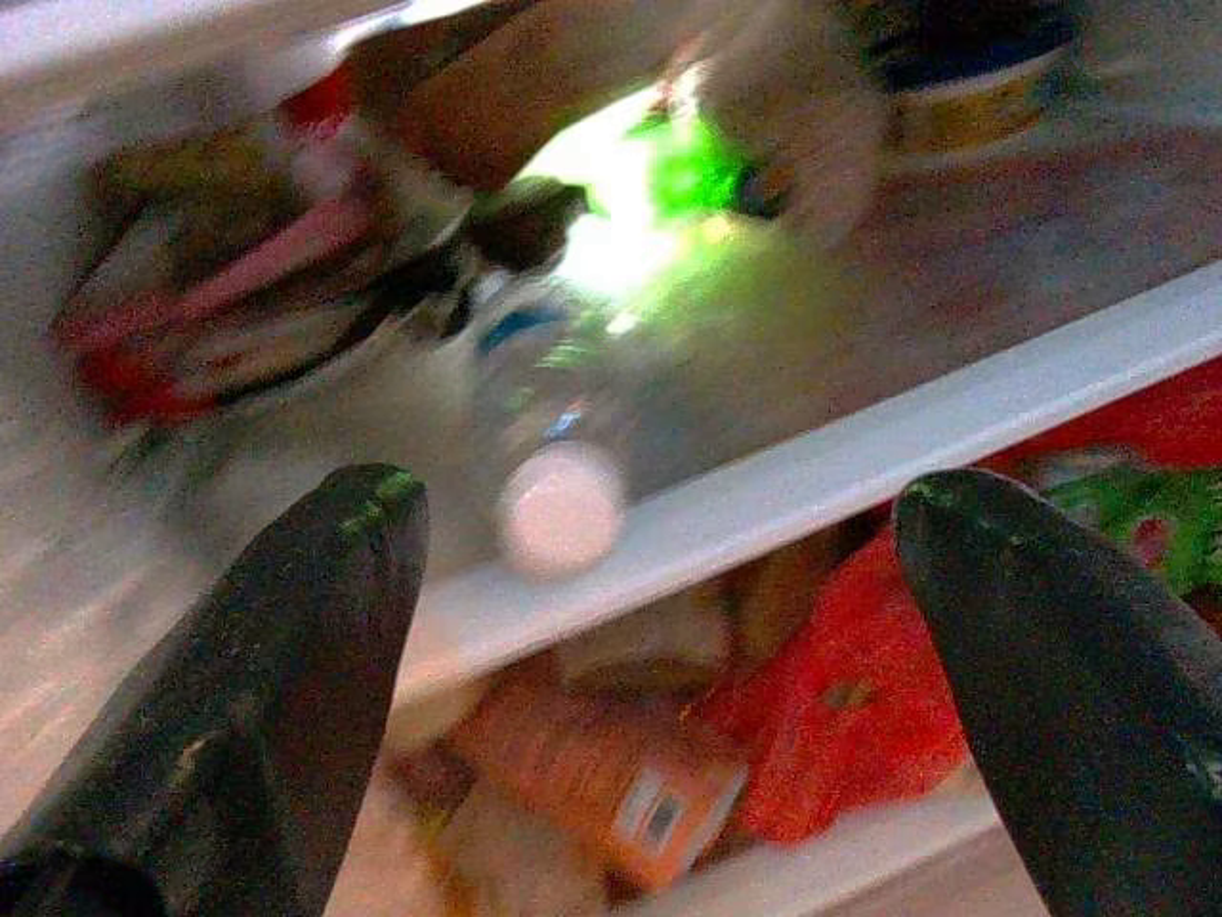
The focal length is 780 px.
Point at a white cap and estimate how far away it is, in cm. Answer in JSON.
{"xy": [562, 501], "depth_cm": 18.8}
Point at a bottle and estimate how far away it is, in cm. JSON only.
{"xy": [548, 392], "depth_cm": 22.8}
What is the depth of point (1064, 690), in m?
0.069
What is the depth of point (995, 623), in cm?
8.0
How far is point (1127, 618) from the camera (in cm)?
6.5
